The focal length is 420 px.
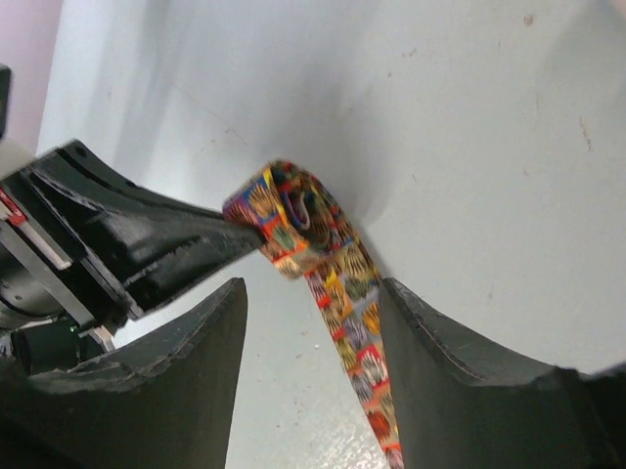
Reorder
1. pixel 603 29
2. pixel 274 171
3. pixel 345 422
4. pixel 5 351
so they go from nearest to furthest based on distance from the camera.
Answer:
pixel 603 29
pixel 274 171
pixel 345 422
pixel 5 351

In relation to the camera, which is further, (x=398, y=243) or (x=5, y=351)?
(x=5, y=351)

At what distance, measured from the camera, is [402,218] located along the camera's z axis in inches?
9.20

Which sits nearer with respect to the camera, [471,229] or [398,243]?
[471,229]

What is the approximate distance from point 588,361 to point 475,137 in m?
0.11

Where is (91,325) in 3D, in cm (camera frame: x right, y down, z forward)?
(-12.0, 4.9, 22.6)

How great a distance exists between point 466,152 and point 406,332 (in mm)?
136

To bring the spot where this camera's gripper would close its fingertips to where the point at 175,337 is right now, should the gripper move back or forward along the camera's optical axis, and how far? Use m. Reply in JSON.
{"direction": "back", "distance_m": 0.057}

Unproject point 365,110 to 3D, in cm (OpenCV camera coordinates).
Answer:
(3.0, -7.2, 24.5)

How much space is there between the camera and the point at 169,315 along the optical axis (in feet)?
1.31

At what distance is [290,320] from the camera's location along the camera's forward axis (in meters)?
0.29

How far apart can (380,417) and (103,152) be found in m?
0.40

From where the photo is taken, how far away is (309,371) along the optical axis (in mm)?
287

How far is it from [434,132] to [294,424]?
0.718ft

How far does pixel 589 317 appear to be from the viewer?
7.04 inches

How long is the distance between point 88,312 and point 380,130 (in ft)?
0.62

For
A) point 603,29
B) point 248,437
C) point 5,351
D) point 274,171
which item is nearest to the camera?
point 603,29

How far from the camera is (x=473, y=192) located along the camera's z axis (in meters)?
0.21

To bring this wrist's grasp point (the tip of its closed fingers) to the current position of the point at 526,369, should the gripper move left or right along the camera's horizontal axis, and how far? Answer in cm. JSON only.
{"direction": "right", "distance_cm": 3.6}

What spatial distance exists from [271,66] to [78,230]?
6.46 inches

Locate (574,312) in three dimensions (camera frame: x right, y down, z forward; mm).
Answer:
(114, 34, 182)

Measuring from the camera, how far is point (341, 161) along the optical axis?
0.845 ft

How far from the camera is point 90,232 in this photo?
0.723 ft

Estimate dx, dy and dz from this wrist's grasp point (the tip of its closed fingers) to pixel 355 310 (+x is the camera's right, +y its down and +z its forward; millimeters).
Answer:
(26, 26, 96)

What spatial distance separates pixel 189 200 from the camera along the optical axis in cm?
36.4

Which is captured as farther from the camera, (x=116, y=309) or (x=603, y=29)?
(x=116, y=309)

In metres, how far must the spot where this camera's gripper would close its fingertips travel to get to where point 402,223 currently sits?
0.10
